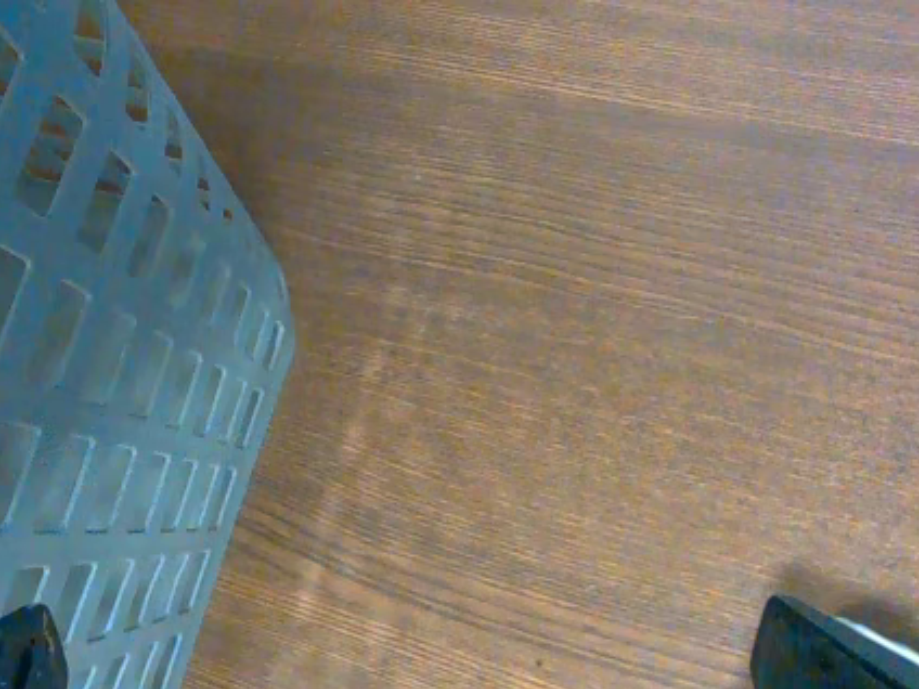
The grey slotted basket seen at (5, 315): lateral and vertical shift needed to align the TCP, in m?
left 0.091 meters and up 0.019 meters
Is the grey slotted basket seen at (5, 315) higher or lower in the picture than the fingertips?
higher
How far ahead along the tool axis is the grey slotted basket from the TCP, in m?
0.078 meters
